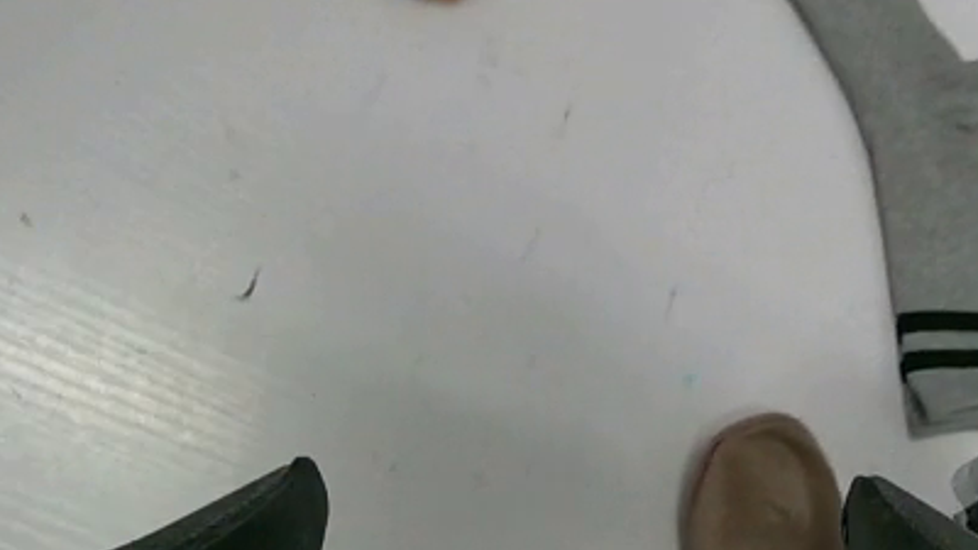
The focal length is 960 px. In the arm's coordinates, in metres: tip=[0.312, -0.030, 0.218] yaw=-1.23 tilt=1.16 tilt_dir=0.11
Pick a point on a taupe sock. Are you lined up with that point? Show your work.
Taupe sock: pixel (761, 507)
Going straight down, the gripper lands at: (322, 546)
Error right in the picture ≈ 0.179 m
Error up in the picture ≈ 0.023 m
Picture right, in the arm's axes = (cos(yaw), sin(yaw)) = (cos(-1.23), sin(-1.23)) = (0.334, -0.942)
Picture up, in the arm's axes = (-sin(yaw), cos(yaw)) = (0.942, 0.334)
Move = error right × picture right + error up × picture up = 0.179 × (0.334, -0.942) + 0.023 × (0.942, 0.334) = (0.081, -0.161) m
New position = tip + move = (0.312, -0.030) + (0.081, -0.161) = (0.393, -0.191) m
Distance to move = √(0.081² + (-0.161)²) = 0.180 m
Lined up (within 0.02 m)? 0.180 ≥ 0.02, so no
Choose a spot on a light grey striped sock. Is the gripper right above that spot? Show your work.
Light grey striped sock: pixel (925, 103)
Going straight down, the gripper lands at: (322, 546)
Error right in the picture ≈ 0.270 m
Error up in the picture ≈ 0.226 m
Picture right, in the arm's axes = (cos(yaw), sin(yaw)) = (cos(-1.23), sin(-1.23)) = (0.334, -0.942)
Picture up, in the arm's axes = (-sin(yaw), cos(yaw)) = (0.942, 0.334)
Move = error right × picture right + error up × picture up = 0.270 × (0.334, -0.942) + 0.226 × (0.942, 0.334) = (0.303, -0.179) m
New position = tip + move = (0.312, -0.030) + (0.303, -0.179) = (0.615, -0.209) m
Distance to move = √(0.303² + (-0.179)²) = 0.352 m
Lined up (within 0.02 m)? 0.352 ≥ 0.02, so no
